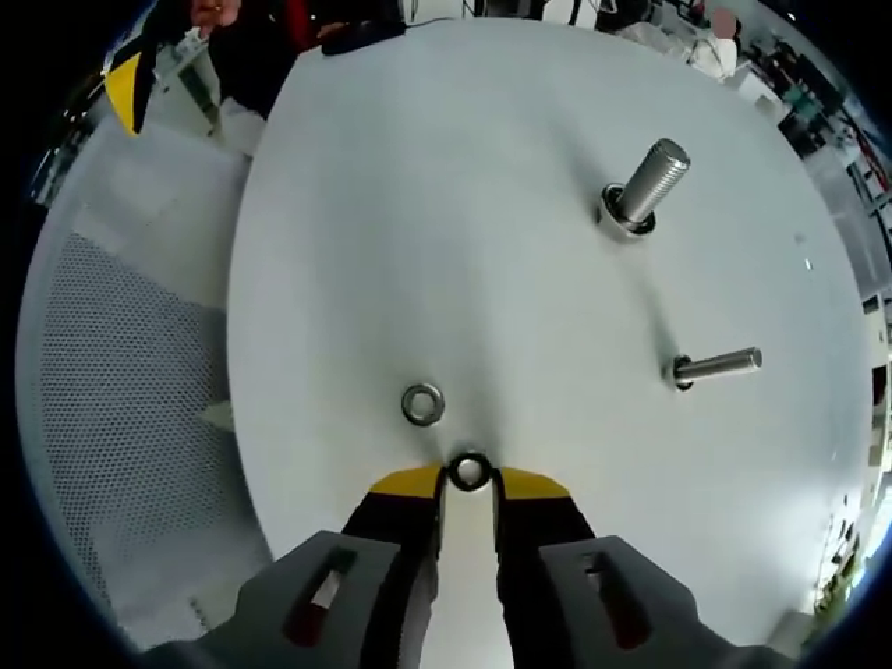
From the viewpoint of this photo, the pinched washer at (468, 470) is 121 mm away.
The width across the loose washer at (423, 403) works out to 19 mm.
Taking depth into account, the pinched washer at (468, 470) and the loose washer at (423, 403) are 36 mm apart.
The photo places the large bolt at a depth of 106 mm.
